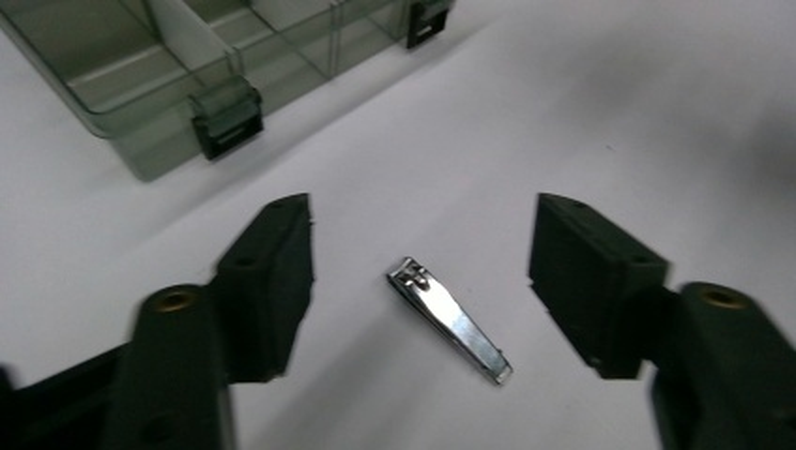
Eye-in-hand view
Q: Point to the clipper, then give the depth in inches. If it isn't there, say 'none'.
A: (451, 319), 6 inches
